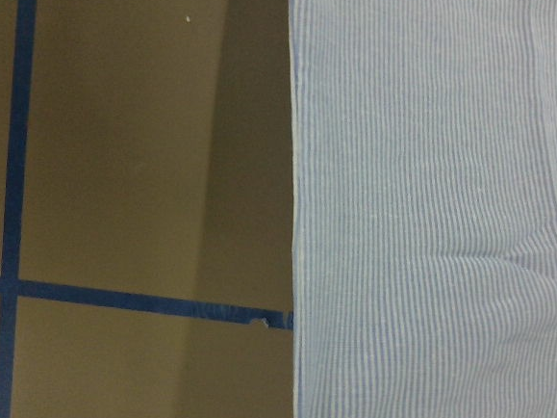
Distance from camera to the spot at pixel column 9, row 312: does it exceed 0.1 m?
yes

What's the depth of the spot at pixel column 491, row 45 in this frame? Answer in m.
0.235 m

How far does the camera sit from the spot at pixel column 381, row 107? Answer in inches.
9.2 in

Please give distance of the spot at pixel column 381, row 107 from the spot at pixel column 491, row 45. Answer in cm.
6.5 cm

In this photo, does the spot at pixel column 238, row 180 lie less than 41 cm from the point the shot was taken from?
yes

